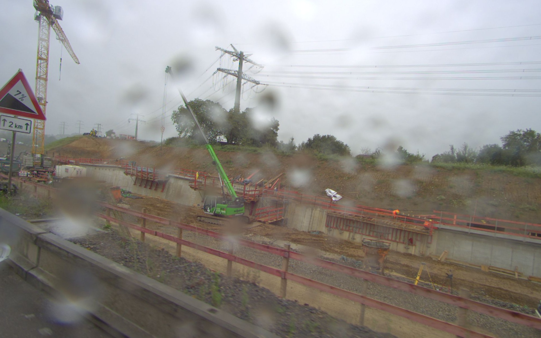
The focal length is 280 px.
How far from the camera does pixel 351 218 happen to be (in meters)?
28.6

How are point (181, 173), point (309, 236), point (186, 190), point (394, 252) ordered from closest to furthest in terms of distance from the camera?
point (394, 252) < point (309, 236) < point (186, 190) < point (181, 173)

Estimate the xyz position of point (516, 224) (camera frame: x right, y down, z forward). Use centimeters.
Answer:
(2141, 406, 2429)

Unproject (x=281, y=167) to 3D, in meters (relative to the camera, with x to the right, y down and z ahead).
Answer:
(1.55, -1.33, 43.77)

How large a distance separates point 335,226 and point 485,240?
12.9 metres

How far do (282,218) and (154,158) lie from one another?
137 feet

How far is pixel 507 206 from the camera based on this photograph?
86.4 feet

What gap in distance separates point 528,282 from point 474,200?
11.4 metres

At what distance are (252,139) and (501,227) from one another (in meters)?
57.4

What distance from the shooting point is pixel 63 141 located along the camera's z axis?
7.14 metres

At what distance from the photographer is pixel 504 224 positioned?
2462 centimetres

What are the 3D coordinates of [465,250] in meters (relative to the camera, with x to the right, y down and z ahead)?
(16.61, 6.09, 23.88)

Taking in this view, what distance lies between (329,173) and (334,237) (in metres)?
14.8

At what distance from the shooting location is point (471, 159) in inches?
1519

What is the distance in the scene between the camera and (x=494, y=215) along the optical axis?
84.6 ft

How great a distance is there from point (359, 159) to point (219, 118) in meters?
45.0

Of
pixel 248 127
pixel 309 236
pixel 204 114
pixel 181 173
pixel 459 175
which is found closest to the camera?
pixel 309 236

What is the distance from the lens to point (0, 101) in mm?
6234

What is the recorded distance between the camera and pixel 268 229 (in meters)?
27.1

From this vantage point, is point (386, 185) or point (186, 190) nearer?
point (386, 185)

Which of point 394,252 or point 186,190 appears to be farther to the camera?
point 186,190

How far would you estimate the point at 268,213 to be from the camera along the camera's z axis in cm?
3505
